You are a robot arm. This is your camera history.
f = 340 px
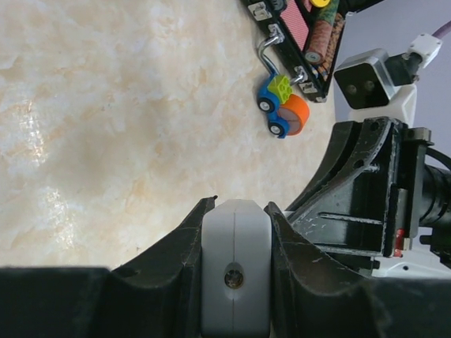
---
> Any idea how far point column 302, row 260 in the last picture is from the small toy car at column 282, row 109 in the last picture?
The vector from point column 302, row 260 in the last picture to the small toy car at column 282, row 109 in the last picture has a length of 455 mm.
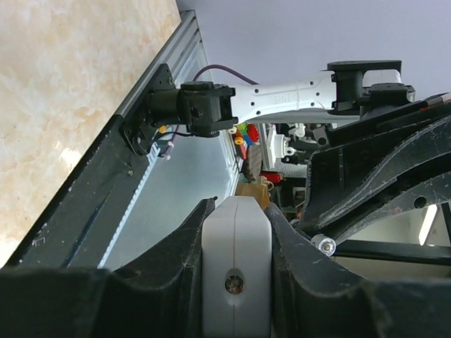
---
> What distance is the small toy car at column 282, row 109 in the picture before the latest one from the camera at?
The camera's distance to the small toy car at column 282, row 109 in the picture before the latest one comes out to 520 mm.
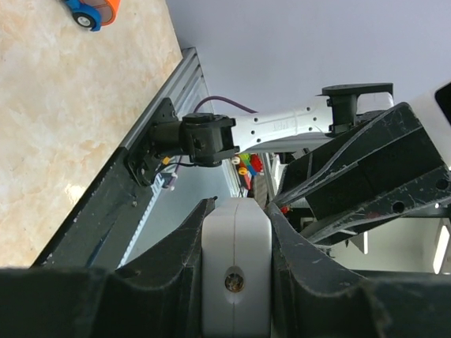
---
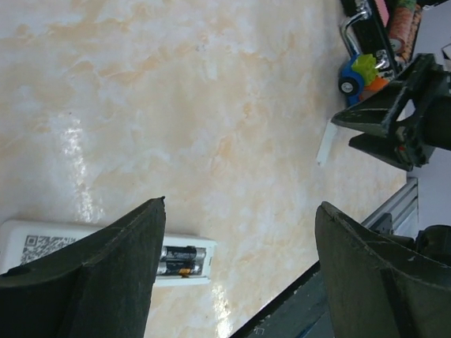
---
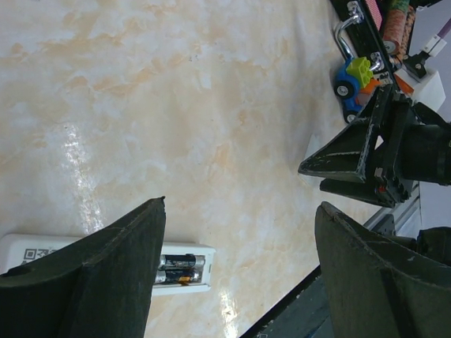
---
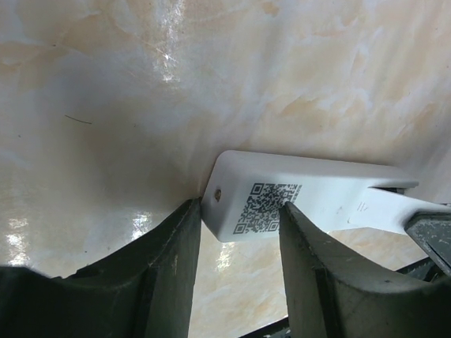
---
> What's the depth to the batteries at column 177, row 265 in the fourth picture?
The distance from the camera to the batteries at column 177, row 265 in the fourth picture is 249 mm.
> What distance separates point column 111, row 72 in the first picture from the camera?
From the lens, point column 111, row 72 in the first picture is about 325 mm away.
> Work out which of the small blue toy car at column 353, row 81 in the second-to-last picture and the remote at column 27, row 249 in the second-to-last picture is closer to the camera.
Measured from the camera, the closer of the small blue toy car at column 353, row 81 in the second-to-last picture and the remote at column 27, row 249 in the second-to-last picture is the remote.
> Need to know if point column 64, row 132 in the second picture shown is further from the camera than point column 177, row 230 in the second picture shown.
yep
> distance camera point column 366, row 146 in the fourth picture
The depth of point column 366, row 146 in the fourth picture is 446 mm.
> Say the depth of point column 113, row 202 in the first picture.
The camera depth at point column 113, row 202 in the first picture is 338 mm.
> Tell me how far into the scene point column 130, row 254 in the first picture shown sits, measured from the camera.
The estimated depth of point column 130, row 254 in the first picture shown from the camera is 358 mm.
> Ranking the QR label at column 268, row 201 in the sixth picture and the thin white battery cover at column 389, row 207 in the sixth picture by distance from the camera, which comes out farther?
For the QR label at column 268, row 201 in the sixth picture versus the thin white battery cover at column 389, row 207 in the sixth picture, the deeper object is the thin white battery cover.
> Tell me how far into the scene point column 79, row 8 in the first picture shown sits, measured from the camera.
Relative to the camera, point column 79, row 8 in the first picture shown sits at a depth of 296 mm.
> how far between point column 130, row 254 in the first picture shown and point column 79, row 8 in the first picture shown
The distance separating point column 130, row 254 in the first picture shown and point column 79, row 8 in the first picture shown is roughly 238 mm.
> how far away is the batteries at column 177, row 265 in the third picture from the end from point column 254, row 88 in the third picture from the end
The straight-line distance between point column 254, row 88 in the third picture from the end and the batteries at column 177, row 265 in the third picture from the end is 183 mm.
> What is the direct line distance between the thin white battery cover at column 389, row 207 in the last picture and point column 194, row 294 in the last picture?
The distance of the thin white battery cover at column 389, row 207 in the last picture from point column 194, row 294 in the last picture is about 120 mm.
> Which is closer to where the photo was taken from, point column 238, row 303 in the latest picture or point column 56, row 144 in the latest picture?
Weighing point column 238, row 303 in the latest picture against point column 56, row 144 in the latest picture for camera distance, the nearer is point column 56, row 144 in the latest picture.
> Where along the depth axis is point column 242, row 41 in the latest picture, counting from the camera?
Seen from the camera, point column 242, row 41 in the latest picture lies at a depth of 121 mm.
